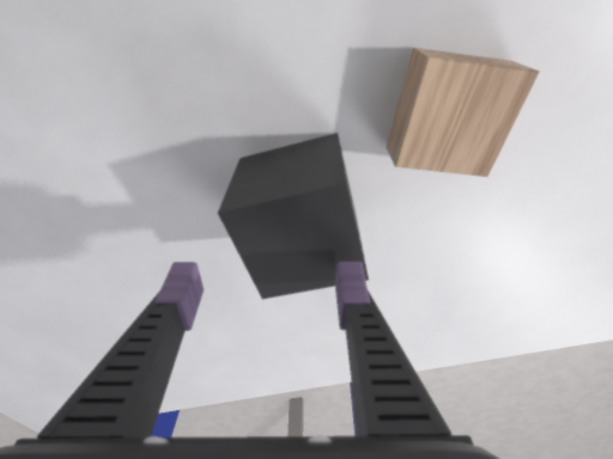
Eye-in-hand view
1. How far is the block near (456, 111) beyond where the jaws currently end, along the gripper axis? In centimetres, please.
Moving straight along its axis, the tool tip reaches the level of the block near (456, 111) after 3.4 centimetres.
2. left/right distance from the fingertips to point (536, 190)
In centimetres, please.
The sideways correction needed to align the end effector with point (536, 190) is 13.5 centimetres to the right.
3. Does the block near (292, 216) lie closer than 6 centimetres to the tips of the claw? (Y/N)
Y
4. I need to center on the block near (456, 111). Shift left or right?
To grasp the block near (456, 111), the jaws have to slide right.
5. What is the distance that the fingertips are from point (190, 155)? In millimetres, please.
The straight-line distance between the gripper tips and point (190, 155) is 75 millimetres.
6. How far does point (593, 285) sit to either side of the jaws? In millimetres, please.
Seen from the wrist camera, point (593, 285) is offset from the fingertips by 199 millimetres to the right.
